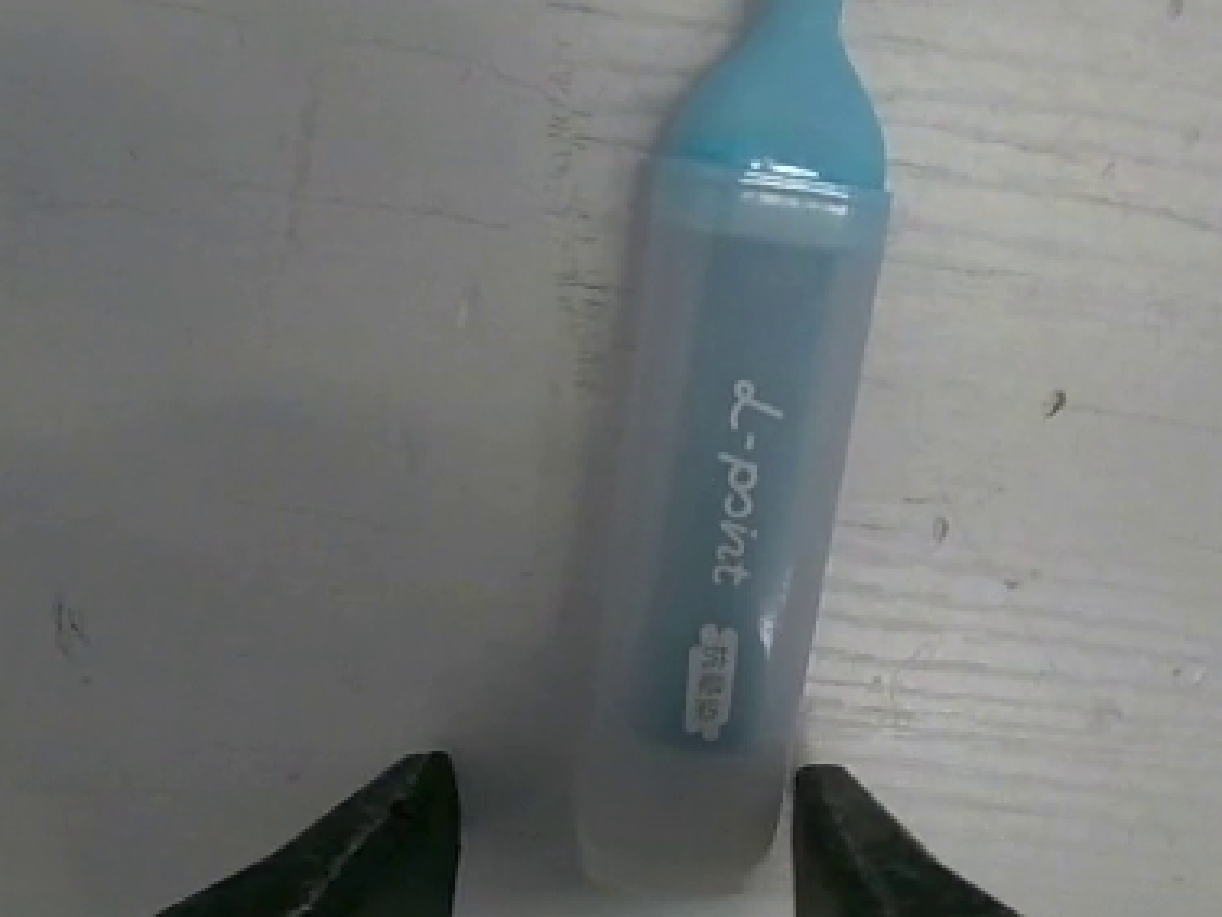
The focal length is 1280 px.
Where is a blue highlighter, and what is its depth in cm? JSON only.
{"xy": [768, 177], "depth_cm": 12.2}
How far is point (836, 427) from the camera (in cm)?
13.3
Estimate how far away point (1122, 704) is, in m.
0.159
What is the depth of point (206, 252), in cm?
12.8
